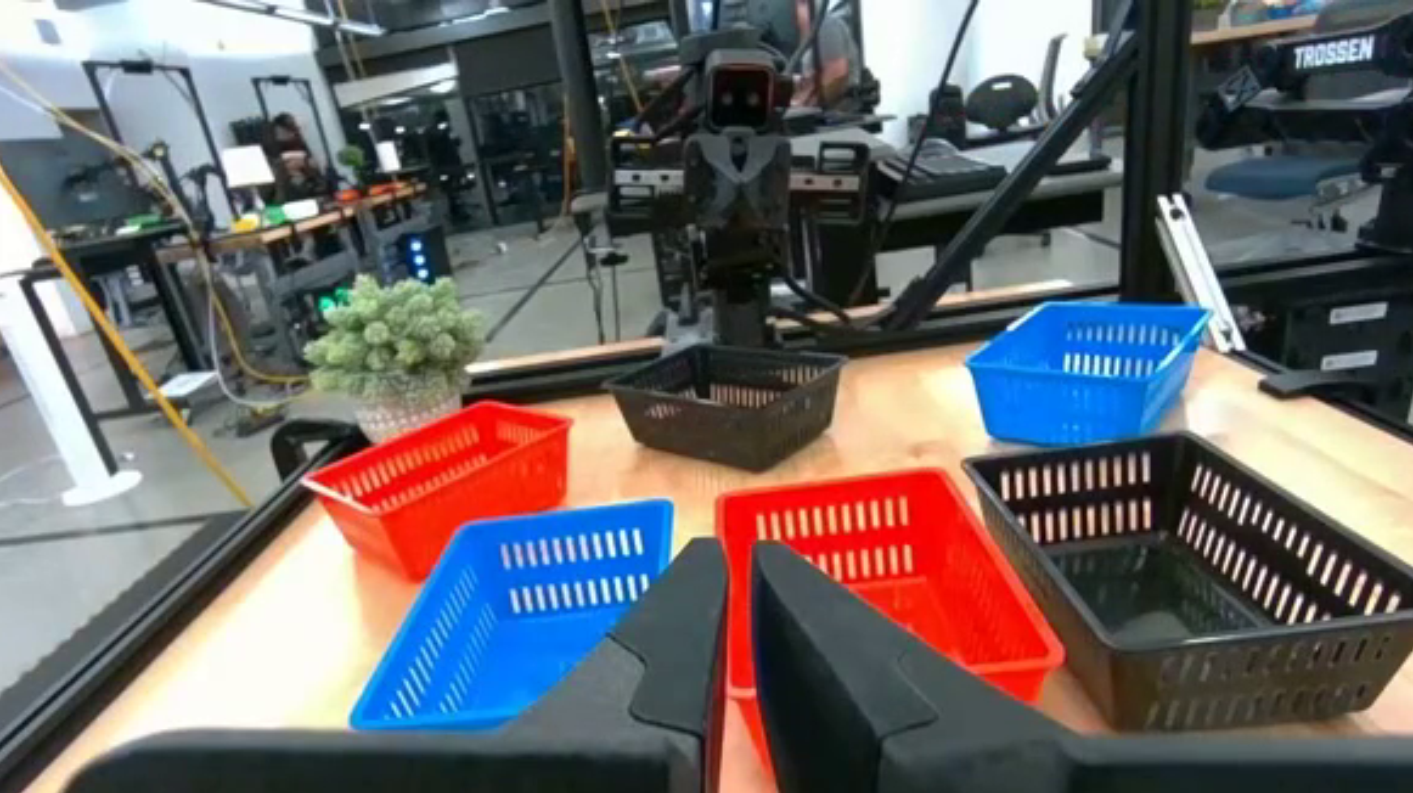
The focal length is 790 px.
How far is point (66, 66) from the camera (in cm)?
413.5
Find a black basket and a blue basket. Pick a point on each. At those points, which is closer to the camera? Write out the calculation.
Black basket: pixel (694, 402), depth: about 55.6 cm
Blue basket: pixel (538, 580), depth: about 41.3 cm
Compare the depths: 41.3 < 55.6
Answer: blue basket
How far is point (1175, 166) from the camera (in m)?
0.656
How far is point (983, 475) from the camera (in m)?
0.384
